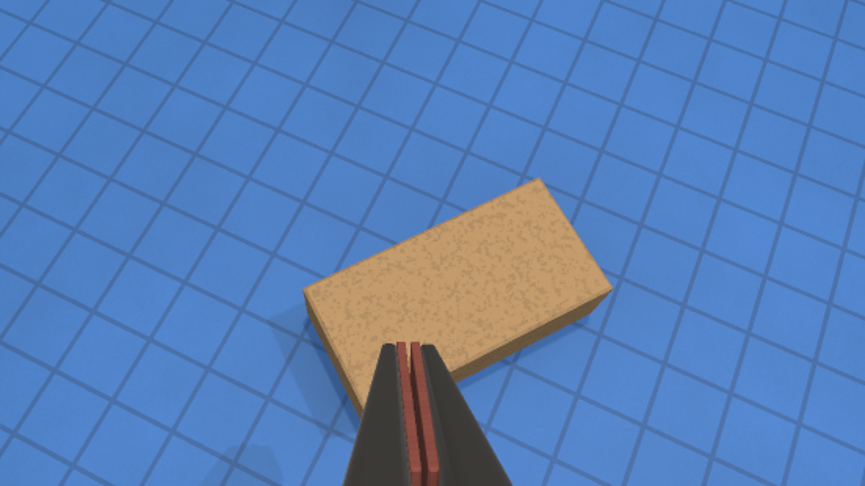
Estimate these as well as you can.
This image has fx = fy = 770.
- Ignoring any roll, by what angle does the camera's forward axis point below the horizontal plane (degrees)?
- about 67°
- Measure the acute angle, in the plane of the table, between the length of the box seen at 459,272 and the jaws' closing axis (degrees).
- about 27°
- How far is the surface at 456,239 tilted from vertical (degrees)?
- about 90°
